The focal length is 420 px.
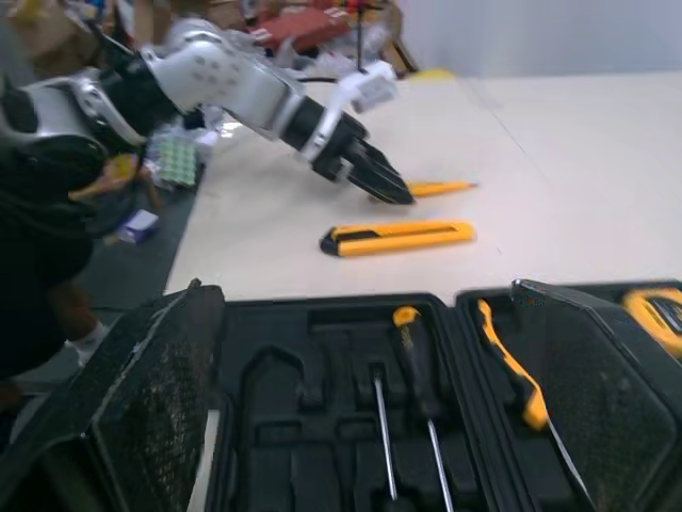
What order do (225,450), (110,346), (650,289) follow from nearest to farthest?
1. (110,346)
2. (225,450)
3. (650,289)

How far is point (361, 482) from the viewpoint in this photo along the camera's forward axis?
218 millimetres

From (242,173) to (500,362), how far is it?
0.34 meters

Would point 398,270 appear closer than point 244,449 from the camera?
No

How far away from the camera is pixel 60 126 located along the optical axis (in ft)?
1.02

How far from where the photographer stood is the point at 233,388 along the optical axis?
256 millimetres

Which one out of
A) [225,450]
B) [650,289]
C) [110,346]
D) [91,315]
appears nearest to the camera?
[110,346]

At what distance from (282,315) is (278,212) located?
151 millimetres

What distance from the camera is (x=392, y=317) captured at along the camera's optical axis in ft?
0.99

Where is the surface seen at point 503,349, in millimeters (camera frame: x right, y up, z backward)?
(105, -60, -267)

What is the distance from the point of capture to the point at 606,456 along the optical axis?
0.218ft

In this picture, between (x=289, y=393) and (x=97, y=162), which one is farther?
(x=97, y=162)

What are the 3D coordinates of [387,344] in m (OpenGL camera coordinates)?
(0.032, -0.060, -0.284)

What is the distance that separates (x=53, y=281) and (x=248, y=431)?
2.566ft

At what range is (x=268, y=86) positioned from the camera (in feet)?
1.18

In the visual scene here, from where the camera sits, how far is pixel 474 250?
1.241 feet

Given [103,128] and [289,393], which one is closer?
[289,393]

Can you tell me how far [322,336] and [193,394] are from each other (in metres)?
0.22

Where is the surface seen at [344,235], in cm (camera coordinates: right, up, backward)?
(0.4, 1.9, -37.4)

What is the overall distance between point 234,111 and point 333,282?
173mm

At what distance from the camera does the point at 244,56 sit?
13.58 inches

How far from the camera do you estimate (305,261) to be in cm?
36.7

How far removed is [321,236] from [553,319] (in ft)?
1.04
